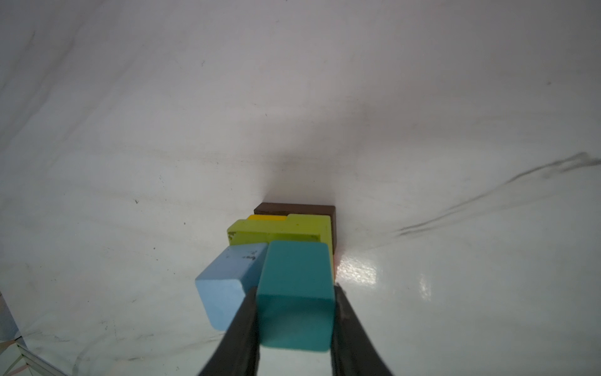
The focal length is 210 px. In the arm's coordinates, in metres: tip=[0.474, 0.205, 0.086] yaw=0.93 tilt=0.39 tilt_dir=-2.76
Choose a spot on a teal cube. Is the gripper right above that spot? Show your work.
Teal cube: pixel (295, 291)
Where the gripper would land: (291, 298)
Error right in the image ≈ 0.006 m
Error up in the image ≈ 0.014 m
Image right, in the arm's axes = (cos(yaw), sin(yaw)) = (cos(0.93), sin(0.93)) = (0.598, 0.802)
Image up, in the arm's axes = (-sin(yaw), cos(yaw)) = (-0.802, 0.598)
Move = error right × image right + error up × image up = 0.006 × (0.598, 0.802) + 0.014 × (-0.802, 0.598) = (-0.008, 0.013) m
Target = tip + move = (0.474, 0.205) + (-0.008, 0.013) = (0.466, 0.218) m
Length of the move = √((-0.008)² + 0.013²) = 0.015 m
Lined up (within 0.02 m)? 0.015 < 0.02, so yes
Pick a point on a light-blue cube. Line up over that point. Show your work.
Light-blue cube: pixel (224, 282)
Where the gripper would land: (291, 298)
Error right in the image ≈ -0.032 m
Error up in the image ≈ 0.003 m
Image right, in the arm's axes = (cos(yaw), sin(yaw)) = (cos(0.93), sin(0.93)) = (0.598, 0.802)
Image up, in the arm's axes = (-sin(yaw), cos(yaw)) = (-0.802, 0.598)
Move = error right × image right + error up × image up = -0.032 × (0.598, 0.802) + 0.003 × (-0.802, 0.598) = (-0.022, -0.024) m
Target = tip + move = (0.474, 0.205) + (-0.022, -0.024) = (0.452, 0.181) m
Length of the move = √((-0.022)² + (-0.024)²) = 0.033 m
Lined up to begin with (within 0.02 m)? 0.033 ≥ 0.02, so no
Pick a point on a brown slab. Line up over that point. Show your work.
Brown slab: pixel (268, 208)
Where the gripper would land: (291, 298)
Error right in the image ≈ -0.041 m
Error up in the image ≈ 0.011 m
Image right, in the arm's axes = (cos(yaw), sin(yaw)) = (cos(0.93), sin(0.93)) = (0.598, 0.802)
Image up, in the arm's axes = (-sin(yaw), cos(yaw)) = (-0.802, 0.598)
Move = error right × image right + error up × image up = -0.041 × (0.598, 0.802) + 0.011 × (-0.802, 0.598) = (-0.033, -0.026) m
Target = tip + move = (0.474, 0.205) + (-0.033, -0.026) = (0.441, 0.179) m
Length of the move = √((-0.033)² + (-0.026)²) = 0.042 m
Lined up to begin with (within 0.02 m)? 0.042 ≥ 0.02, so no
